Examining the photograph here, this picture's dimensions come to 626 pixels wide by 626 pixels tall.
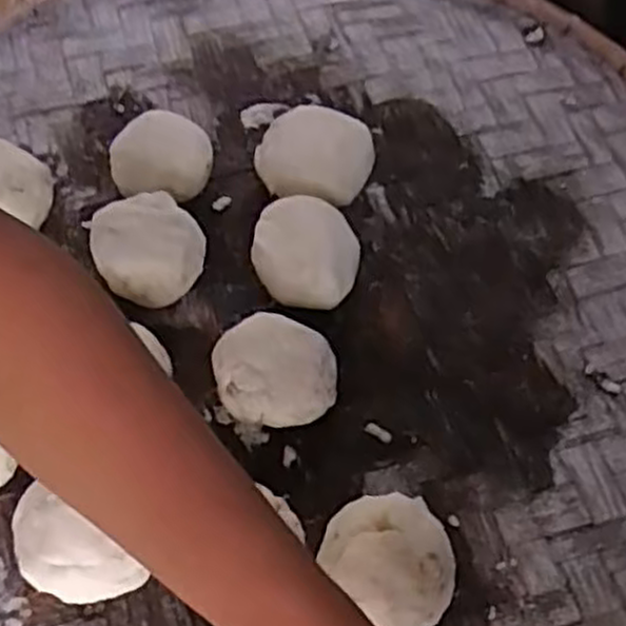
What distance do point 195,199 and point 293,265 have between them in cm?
11.5

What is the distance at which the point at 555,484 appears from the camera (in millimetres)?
536

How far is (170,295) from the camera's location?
1.826 ft

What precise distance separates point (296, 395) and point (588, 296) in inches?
9.37

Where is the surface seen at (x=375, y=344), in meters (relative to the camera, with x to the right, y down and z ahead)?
(0.043, 0.022, 0.573)

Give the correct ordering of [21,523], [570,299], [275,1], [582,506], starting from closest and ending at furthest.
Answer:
[21,523]
[582,506]
[570,299]
[275,1]

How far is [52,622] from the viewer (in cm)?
48.2

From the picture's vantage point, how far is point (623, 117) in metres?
0.683

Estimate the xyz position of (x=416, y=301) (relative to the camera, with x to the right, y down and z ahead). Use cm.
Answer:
(7.4, -0.7, 59.7)

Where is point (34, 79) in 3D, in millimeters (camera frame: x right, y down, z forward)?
(-229, -190, 685)

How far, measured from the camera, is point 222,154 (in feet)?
2.173

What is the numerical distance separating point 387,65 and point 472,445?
0.330 m

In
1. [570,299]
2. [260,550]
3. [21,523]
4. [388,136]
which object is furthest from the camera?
[388,136]

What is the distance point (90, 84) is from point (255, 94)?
13.6 centimetres

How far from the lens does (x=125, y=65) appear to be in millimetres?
694

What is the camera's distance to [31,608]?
486 millimetres

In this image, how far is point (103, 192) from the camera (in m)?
0.640

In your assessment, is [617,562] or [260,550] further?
[617,562]

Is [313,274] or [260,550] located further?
[313,274]

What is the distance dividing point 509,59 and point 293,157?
22.6cm

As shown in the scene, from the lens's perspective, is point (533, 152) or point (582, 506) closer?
point (582, 506)

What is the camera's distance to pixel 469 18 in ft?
2.371

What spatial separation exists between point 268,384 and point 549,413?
0.642ft
